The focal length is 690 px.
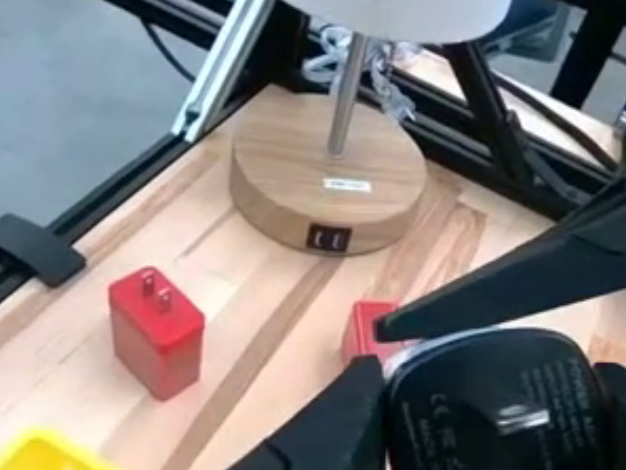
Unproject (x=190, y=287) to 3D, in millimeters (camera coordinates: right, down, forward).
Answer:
(-73, 33, 441)

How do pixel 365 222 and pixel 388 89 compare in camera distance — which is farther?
pixel 388 89

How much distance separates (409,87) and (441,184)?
0.334 ft

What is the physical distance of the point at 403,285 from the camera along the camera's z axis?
469 millimetres

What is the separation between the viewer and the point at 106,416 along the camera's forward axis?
373mm

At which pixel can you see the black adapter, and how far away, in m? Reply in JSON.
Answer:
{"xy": [496, 443], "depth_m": 0.088}

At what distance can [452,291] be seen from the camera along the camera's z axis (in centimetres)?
11.3

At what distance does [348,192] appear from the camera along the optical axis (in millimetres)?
476

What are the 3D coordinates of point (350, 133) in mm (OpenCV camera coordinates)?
(30, -75, 520)

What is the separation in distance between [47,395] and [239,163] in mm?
191

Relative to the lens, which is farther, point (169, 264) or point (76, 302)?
point (169, 264)

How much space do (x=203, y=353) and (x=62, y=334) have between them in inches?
3.01

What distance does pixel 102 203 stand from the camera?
1.580 ft

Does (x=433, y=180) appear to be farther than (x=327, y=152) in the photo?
Yes

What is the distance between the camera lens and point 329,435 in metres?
0.077

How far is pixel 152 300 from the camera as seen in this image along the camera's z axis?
361 mm

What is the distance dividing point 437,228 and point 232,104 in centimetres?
18.9

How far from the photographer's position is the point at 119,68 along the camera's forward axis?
2.047 meters
